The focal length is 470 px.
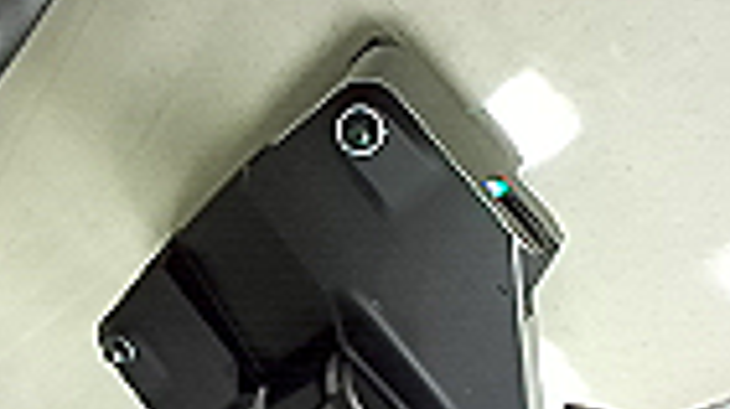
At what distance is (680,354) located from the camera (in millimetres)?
825

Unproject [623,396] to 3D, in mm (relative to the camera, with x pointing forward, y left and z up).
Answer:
(880, -475, -354)

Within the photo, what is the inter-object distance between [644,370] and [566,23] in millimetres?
613

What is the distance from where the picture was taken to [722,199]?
2.394ft

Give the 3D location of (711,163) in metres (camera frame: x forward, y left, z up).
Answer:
(0.717, -0.510, 0.061)

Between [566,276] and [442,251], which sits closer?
[442,251]

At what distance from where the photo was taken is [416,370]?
0.573 metres

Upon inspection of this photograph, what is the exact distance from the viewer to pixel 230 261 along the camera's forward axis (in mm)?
670

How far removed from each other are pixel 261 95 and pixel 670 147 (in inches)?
25.78

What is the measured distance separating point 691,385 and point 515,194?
587mm

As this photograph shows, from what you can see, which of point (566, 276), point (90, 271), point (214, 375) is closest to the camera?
point (214, 375)

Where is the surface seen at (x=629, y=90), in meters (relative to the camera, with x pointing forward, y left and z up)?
(0.705, -0.384, 0.166)

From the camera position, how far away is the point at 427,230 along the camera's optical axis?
518 mm

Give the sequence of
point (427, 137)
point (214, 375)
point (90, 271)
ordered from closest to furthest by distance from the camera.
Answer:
point (427, 137) < point (214, 375) < point (90, 271)

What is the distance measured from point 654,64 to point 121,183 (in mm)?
979

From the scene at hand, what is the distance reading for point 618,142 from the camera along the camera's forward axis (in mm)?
732

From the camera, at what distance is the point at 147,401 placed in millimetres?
738

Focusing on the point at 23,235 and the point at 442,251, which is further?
the point at 23,235

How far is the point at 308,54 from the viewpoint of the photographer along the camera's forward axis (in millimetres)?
782

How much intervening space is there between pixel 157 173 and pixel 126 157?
7.4 cm

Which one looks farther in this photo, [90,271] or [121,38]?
[90,271]

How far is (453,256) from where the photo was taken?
519 mm

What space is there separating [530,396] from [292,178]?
14.50 inches
